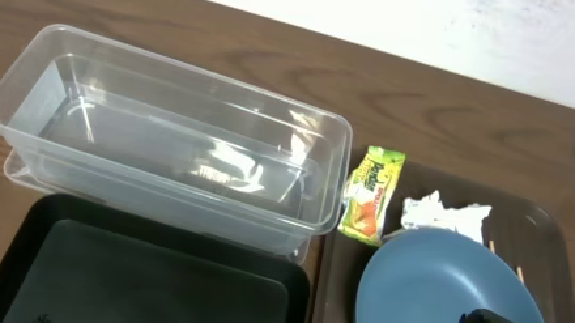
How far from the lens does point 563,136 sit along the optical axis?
2.180 feet

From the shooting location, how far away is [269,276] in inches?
16.85

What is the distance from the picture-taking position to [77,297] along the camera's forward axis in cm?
37.1

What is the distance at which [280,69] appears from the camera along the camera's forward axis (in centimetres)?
58.8

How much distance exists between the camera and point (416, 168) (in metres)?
0.552

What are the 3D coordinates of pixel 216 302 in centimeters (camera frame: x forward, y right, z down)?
(40.3, -7.0, 13.7)

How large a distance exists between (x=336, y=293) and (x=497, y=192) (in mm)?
265

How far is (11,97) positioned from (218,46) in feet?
0.937

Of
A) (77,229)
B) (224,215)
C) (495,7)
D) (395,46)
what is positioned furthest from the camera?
(395,46)

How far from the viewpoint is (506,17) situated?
1.942ft

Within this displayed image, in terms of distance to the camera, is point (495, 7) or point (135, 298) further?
point (495, 7)

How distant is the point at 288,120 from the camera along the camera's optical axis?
45.4 cm

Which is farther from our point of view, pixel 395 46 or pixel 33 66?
pixel 395 46

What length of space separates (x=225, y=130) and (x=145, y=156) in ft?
0.310

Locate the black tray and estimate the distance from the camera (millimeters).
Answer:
(162, 314), 383 millimeters

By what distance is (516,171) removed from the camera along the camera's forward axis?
0.602 meters

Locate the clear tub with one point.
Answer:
(162,144)

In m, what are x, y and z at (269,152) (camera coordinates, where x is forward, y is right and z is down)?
(0.499, -0.022, -0.010)

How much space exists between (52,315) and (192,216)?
0.152 m
